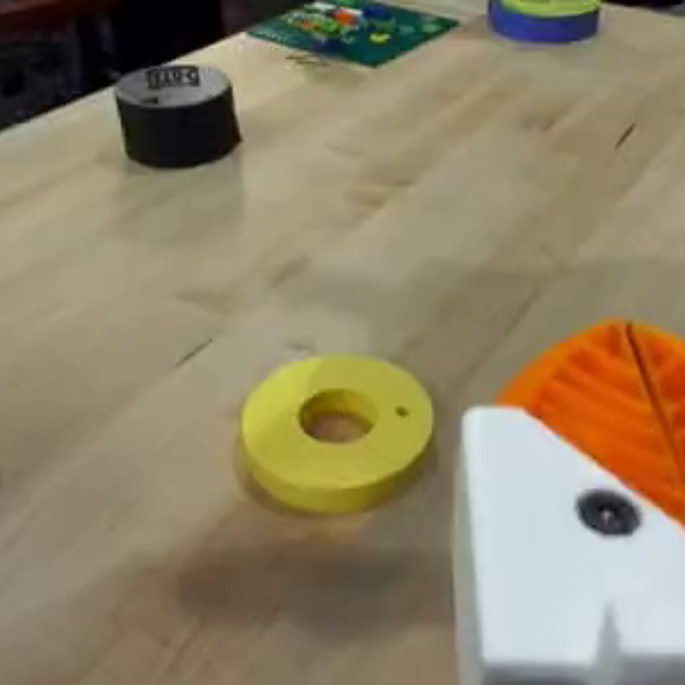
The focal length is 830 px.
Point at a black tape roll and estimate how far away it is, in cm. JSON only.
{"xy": [174, 99], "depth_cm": 61.2}
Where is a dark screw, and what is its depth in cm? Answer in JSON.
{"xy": [606, 512], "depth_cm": 11.8}
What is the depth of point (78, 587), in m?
0.33
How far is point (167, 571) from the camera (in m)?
0.33
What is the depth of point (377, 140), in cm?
66.3
